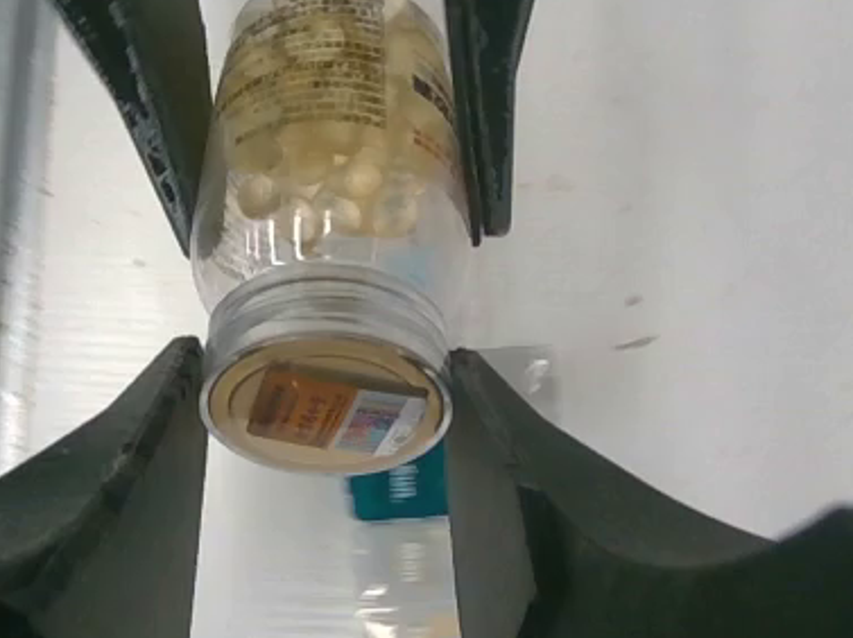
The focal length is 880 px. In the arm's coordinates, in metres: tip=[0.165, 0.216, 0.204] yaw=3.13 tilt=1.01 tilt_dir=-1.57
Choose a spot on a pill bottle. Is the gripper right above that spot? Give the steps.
Pill bottle: pixel (331, 238)
Where the gripper would land: (329, 366)
Error right in the image ≈ 0.000 m
Error up in the image ≈ 0.020 m
Image right, in the arm's axes = (cos(yaw), sin(yaw)) = (cos(3.13), sin(3.13)) = (-1.000, 0.012)
Image up, in the arm's axes = (-sin(yaw), cos(yaw)) = (-0.012, -1.000)
Move = error right × image right + error up × image up = 0.000 × (-1.000, 0.012) + 0.020 × (-0.012, -1.000) = (0.000, -0.020) m
Goal = tip + move = (0.165, 0.216) + (0.000, -0.020) = (0.165, 0.196) m
Distance to move = √(0.000² + (-0.020)²) = 0.02000 m
Lined up (within 0.02 m)? 0.02000 ≥ 0.02, so no
